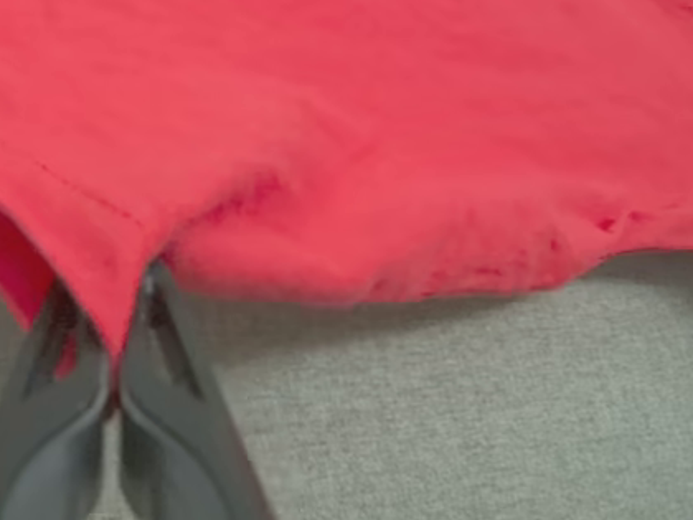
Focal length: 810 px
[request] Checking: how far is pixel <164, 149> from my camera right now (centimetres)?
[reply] 18 cm.
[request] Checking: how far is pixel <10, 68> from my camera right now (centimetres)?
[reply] 18 cm.
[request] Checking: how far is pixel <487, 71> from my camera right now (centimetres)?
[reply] 30 cm.
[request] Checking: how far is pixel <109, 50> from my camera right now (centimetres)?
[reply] 20 cm.
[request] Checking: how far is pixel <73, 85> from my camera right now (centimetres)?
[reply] 19 cm.
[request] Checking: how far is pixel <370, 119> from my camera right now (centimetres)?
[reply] 26 cm.
